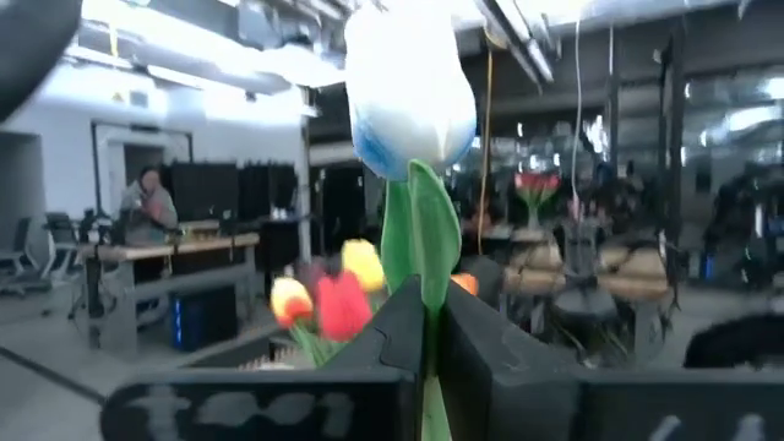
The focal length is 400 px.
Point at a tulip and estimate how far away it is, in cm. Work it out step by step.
Location: (289, 299)
Edges: (272, 308), (305, 292)
Size in the image = √((305 - 272)² + (308 - 292)²) = 37 px
Physical size ≈ 3.1 cm
Depth = focal length × physical size / size in the image = 400 × 3.1 / 37 = 33.5 cm
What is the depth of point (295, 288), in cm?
35.5
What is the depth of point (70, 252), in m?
3.893
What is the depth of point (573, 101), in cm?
388.8
